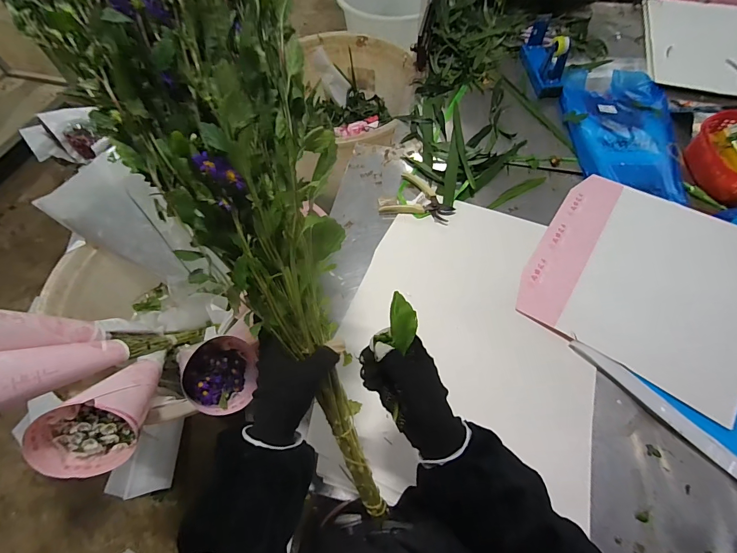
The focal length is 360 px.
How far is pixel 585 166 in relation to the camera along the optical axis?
919 mm

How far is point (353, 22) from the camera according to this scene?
2.06 metres

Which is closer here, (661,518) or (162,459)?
(661,518)

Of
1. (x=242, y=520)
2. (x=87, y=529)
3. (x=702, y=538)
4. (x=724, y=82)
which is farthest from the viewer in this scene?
(x=87, y=529)

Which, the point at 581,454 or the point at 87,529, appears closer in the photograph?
the point at 581,454

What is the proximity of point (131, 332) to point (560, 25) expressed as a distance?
171.8 cm

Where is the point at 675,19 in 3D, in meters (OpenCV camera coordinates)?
(0.994, -0.833, 1.163)

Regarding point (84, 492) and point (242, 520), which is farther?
point (84, 492)

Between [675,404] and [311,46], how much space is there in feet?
6.19

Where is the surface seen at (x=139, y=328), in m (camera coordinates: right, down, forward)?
(-0.720, 0.165, 1.128)

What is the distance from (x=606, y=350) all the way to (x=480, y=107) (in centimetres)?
71.5

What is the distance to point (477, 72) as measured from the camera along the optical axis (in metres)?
1.10

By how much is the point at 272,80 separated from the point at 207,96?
0.224 feet

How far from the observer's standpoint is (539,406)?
2.122ft

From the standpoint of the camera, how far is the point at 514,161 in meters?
0.93

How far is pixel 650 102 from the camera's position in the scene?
39.69 inches

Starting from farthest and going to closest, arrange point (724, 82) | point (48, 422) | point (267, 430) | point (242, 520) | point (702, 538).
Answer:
point (724, 82), point (48, 422), point (702, 538), point (267, 430), point (242, 520)

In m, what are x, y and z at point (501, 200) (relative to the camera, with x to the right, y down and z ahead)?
(0.312, -0.180, 0.843)

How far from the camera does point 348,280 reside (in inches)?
29.64

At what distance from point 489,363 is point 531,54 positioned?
0.98m

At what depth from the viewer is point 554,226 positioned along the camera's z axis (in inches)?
31.67

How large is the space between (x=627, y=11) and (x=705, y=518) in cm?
156.1

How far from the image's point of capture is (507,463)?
0.35m
